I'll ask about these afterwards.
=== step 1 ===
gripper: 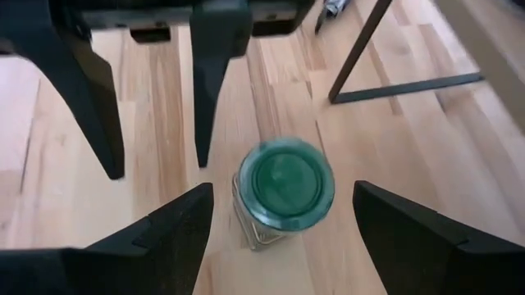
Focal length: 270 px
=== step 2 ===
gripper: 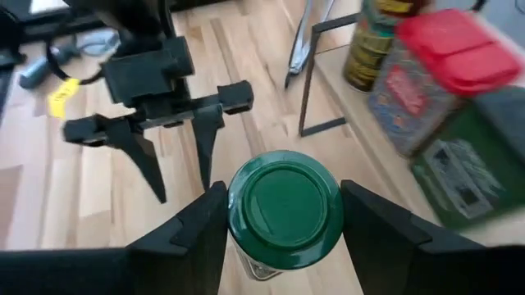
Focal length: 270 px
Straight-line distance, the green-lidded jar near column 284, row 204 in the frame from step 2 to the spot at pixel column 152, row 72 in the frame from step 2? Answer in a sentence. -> distance from the green-lidded jar near column 284, row 204 in the frame from step 2 to the spot at pixel column 152, row 72 in the frame from step 2 is roughly 6.6 in
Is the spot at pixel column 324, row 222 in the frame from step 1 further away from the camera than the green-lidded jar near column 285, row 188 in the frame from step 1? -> Yes.
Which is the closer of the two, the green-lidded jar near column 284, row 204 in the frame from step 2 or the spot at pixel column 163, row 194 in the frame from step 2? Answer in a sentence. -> Of the two, the green-lidded jar near column 284, row 204 in the frame from step 2 and the spot at pixel column 163, row 194 in the frame from step 2, the one nearest the camera is the green-lidded jar near column 284, row 204 in the frame from step 2.
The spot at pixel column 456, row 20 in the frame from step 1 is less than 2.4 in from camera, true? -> No.
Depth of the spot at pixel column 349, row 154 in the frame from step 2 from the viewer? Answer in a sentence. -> From the lens, the spot at pixel column 349, row 154 in the frame from step 2 is about 15.1 in away.
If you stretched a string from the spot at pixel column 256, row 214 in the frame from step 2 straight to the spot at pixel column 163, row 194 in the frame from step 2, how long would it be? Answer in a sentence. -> The direct distance between the spot at pixel column 256, row 214 in the frame from step 2 and the spot at pixel column 163, row 194 in the frame from step 2 works out to 7.8 in.
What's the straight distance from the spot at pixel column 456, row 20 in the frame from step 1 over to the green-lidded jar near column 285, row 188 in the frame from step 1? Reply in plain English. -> Straight-line distance, the spot at pixel column 456, row 20 in the frame from step 1 to the green-lidded jar near column 285, row 188 in the frame from step 1: 4.3 in.
